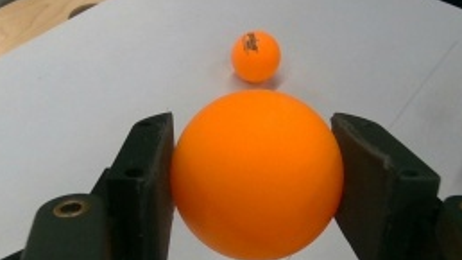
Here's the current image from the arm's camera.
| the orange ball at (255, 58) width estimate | 3.9 centimeters |
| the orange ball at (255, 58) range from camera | 30.3 centimeters |
